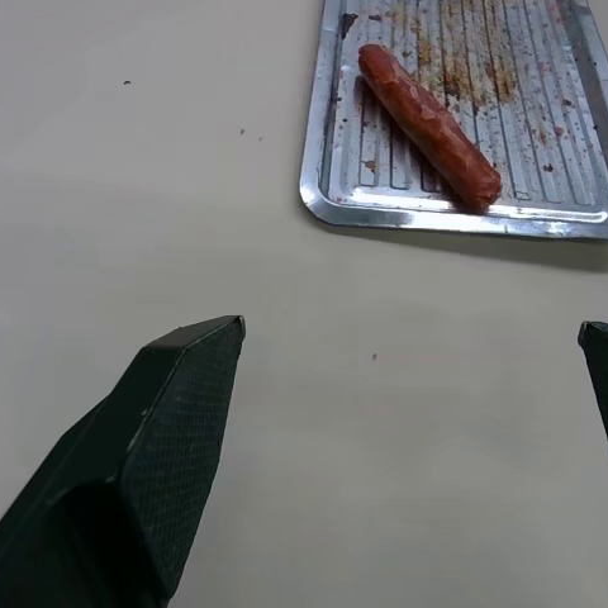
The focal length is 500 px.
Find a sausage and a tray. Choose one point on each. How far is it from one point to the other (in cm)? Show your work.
Sausage: at (427, 123), depth: about 18.4 cm
Tray: at (521, 70), depth: about 22.7 cm
Difference in the image plane: about 6.3 cm
Depth difference = 22.7 - 18.4 = 4.3 cm
Total distance = sqrt(difference in the image plane^2 + depth difference^2) = sqrt(6.3^2 + 4.3^2) = 7.6 cm
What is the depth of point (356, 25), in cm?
22.1
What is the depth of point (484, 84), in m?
0.218
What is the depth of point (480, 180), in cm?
17.3
